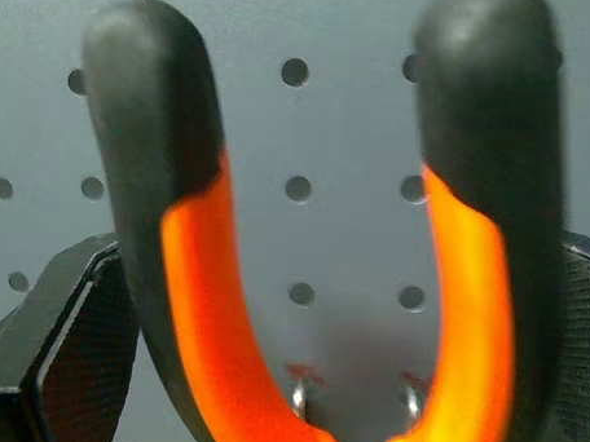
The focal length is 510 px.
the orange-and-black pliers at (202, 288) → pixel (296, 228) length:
0.067 m
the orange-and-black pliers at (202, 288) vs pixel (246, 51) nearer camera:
The orange-and-black pliers at (202, 288)
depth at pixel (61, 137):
0.122 m
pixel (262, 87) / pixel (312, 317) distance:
0.056 m
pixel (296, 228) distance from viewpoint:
0.120 m
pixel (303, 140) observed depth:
0.116 m
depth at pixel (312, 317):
0.124 m
